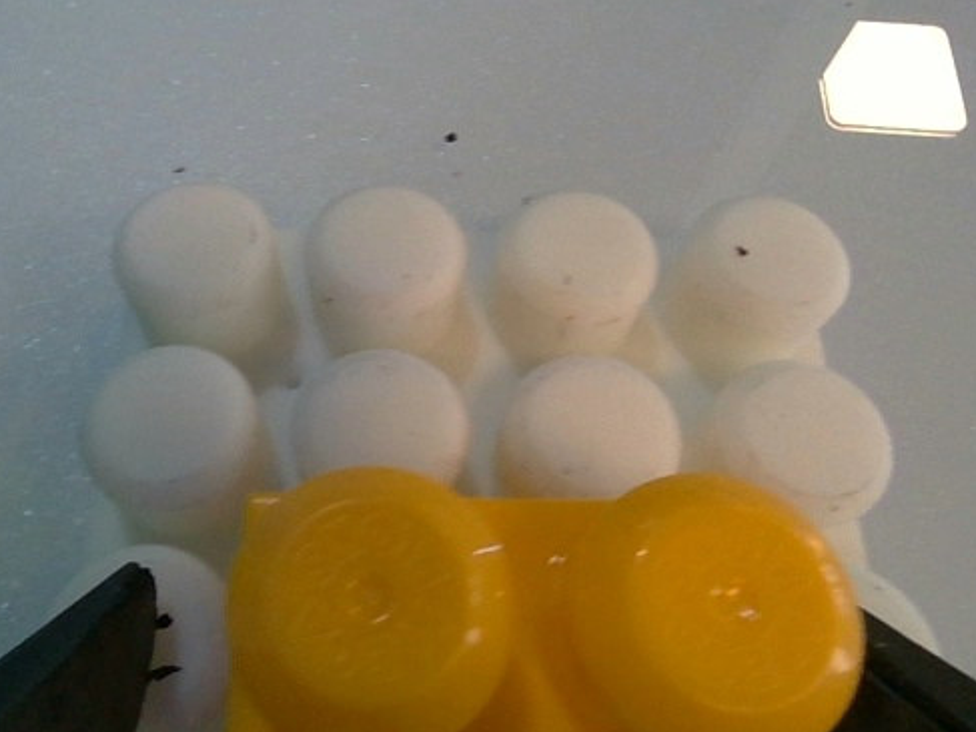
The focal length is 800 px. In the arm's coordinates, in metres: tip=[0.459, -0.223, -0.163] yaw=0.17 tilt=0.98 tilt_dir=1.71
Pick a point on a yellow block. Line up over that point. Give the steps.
Yellow block: at (534, 632)
Spot straight below the gripper: (460, 607)
Error right in the picture ≈ 0.005 m
Error up in the picture ≈ -0.006 m
Picture right, in the arm's axes = (cos(yaw), sin(yaw)) = (cos(0.17), sin(0.17)) = (0.986, 0.169)
Picture up, in the arm's axes = (-sin(yaw), cos(yaw)) = (-0.169, 0.986)
Move = error right × picture right + error up × picture up = 0.005 × (0.986, 0.169) + (-0.006) × (-0.169, 0.986) = (0.006, -0.005) m
New position = tip + move = (0.459, -0.223) + (0.006, -0.005) = (0.465, -0.228) m
Length of the move = √(0.006² + (-0.005)²) = 0.008 m
Lined up already (within 0.02 m)? 0.008 < 0.02, so yes
